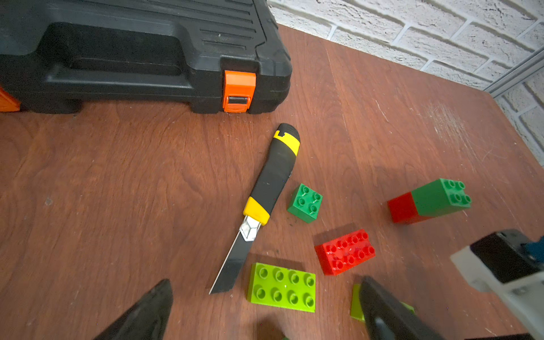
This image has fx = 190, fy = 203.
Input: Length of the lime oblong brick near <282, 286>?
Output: 0.066 m
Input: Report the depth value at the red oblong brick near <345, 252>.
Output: 0.216 m
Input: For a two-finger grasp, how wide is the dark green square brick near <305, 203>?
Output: 0.035 m
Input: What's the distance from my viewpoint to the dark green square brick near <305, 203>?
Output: 0.222 m
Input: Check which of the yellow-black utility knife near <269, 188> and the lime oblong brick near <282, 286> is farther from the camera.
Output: The yellow-black utility knife
